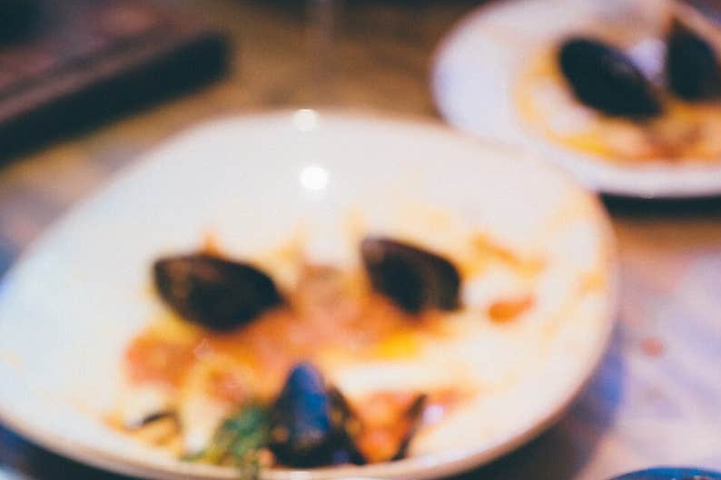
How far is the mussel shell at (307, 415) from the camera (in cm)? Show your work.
Edges: (309, 363), (309, 468)
Actual size ~ 4.1 cm
Size in the image = 468 - 363 = 105 px
Focal length ~ 2050 px
Depth = focal length * actual size / size in the image = 2050 * 4.1 / 105 = 80.0 cm
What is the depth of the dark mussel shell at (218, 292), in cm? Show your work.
Edges: (151, 267), (283, 306)
Actual size ~ 5.8 cm
Size in the image = sqrt((283 - 151)**2 + (306 - 267)**2) = 138 px
Depth = focal length * actual size / size in the image = 2050 * 5.8 / 138 = 86.2 cm
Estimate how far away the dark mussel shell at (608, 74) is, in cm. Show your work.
Edges: (569, 38), (643, 122)
Actual size ~ 5.4 cm
Size in the image = sqrt((643 - 569)**2 + (122 - 38)**2) = 112 px
Depth = focal length * actual size / size in the image = 2050 * 5.4 / 112 = 98.8 cm
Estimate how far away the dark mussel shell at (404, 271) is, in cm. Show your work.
Edges: (361, 260), (462, 294)
Actual size ~ 4.5 cm
Size in the image = sqrt((462 - 361)**2 + (294 - 260)**2) = 107 px
Depth = focal length * actual size / size in the image = 2050 * 4.5 / 107 = 86.2 cm
